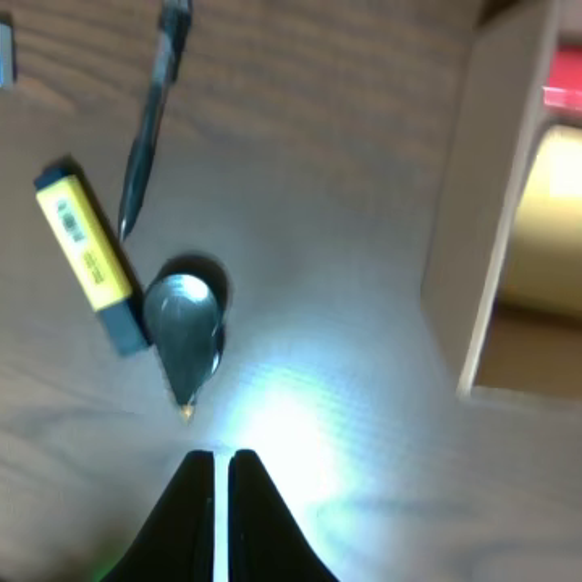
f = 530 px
**Question:** Whats the length of the yellow highlighter located at (63,202)
Round it. Answer in a sentence.
**Answer:** Along its longest axis, the yellow highlighter located at (63,202) measures 12 cm.

**Question:** I need the width of the yellow highlighter located at (63,202). Round it. Answer in a sentence.
**Answer:** In reality, the yellow highlighter located at (63,202) is 3 cm wide.

